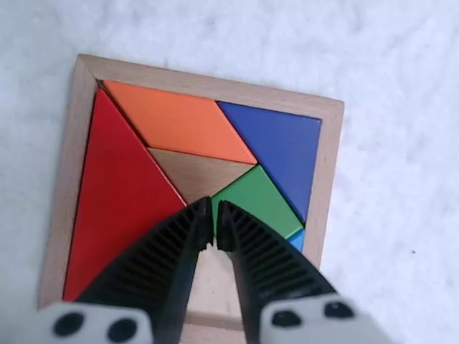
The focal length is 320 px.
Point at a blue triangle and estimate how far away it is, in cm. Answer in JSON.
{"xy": [283, 147], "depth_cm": 14.4}
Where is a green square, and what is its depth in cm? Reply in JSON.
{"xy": [258, 204], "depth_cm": 14.3}
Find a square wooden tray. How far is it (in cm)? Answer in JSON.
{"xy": [326, 180], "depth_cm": 14.4}
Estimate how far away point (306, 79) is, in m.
0.152
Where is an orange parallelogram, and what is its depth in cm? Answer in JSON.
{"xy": [176, 122], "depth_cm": 14.3}
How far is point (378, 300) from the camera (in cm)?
15.1
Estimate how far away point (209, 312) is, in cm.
14.9
